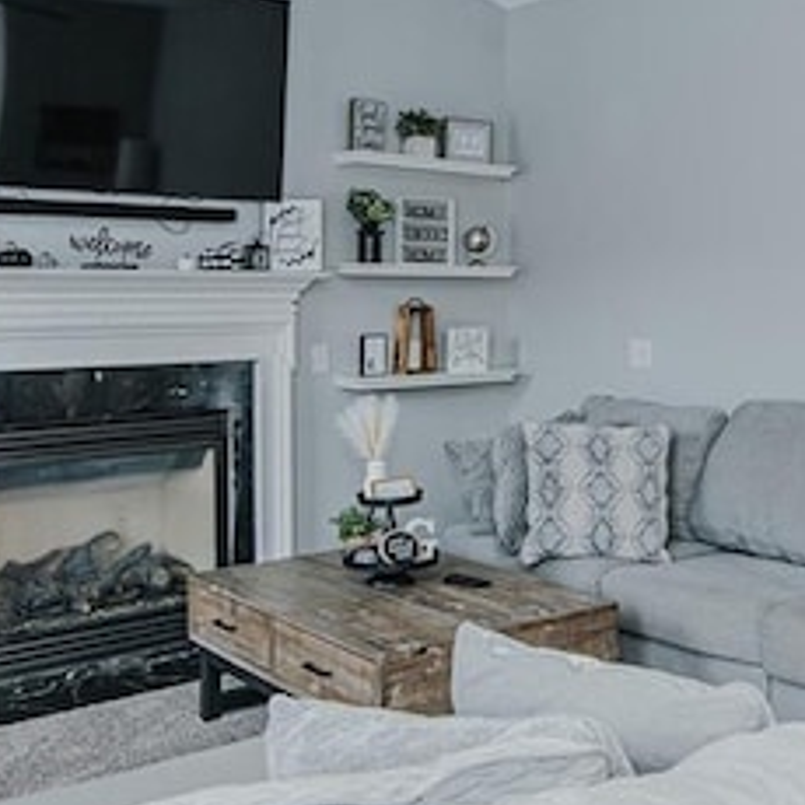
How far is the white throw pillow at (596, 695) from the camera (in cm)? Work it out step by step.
Endpoints: (451, 656), (772, 724)
Real span: about 37.0 cm
Span in the image = sqrt((772 - 451)^2 + (724 - 656)^2) = 328 px
Focal length: about 1230 px
Distance = focal length * real span / span in the image = 1230 * 37.0 / 328 = 138.8 cm
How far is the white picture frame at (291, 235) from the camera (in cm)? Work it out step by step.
Endpoints: (294, 198), (294, 271)
Real span: about 28.0 cm
Span in the image = 271 - 198 = 73 px
Distance = focal length * real span / span in the image = 1230 * 28.0 / 73 = 471.8 cm
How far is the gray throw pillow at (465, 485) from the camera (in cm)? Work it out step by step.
Endpoints: (472, 437), (477, 533)
Real span: about 32.3 cm
Span in the image = sqrt((477 - 472)^2 + (533 - 437)^2) = 96 px
Distance = focal length * real span / span in the image = 1230 * 32.3 / 96 = 413.8 cm
